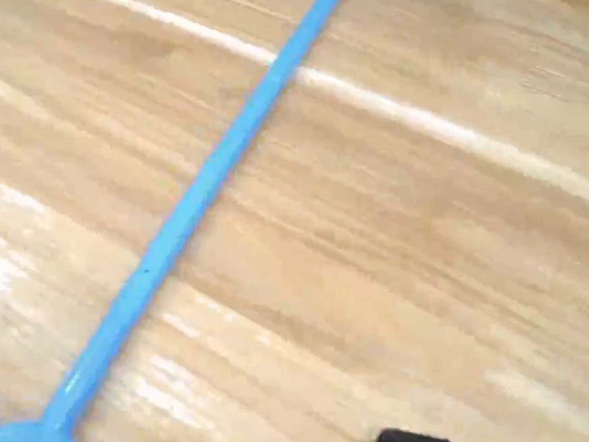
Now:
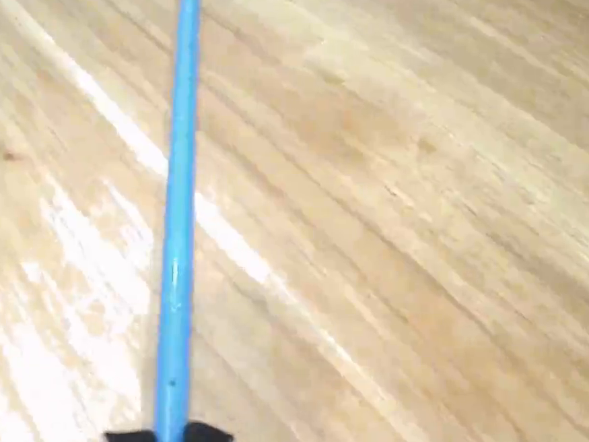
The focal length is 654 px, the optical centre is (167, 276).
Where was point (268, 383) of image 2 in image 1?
out of view
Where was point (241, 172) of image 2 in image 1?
out of view
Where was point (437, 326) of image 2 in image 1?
out of view
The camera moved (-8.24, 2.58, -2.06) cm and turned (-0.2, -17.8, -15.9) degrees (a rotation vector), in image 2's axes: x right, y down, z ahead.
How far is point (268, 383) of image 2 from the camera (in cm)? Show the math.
In image 1: out of view, so can't triangulate
Estimated depth ≈ 13.0 cm
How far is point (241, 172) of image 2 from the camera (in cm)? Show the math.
In image 1: out of view, so can't triangulate
Estimated depth ≈ 17.2 cm
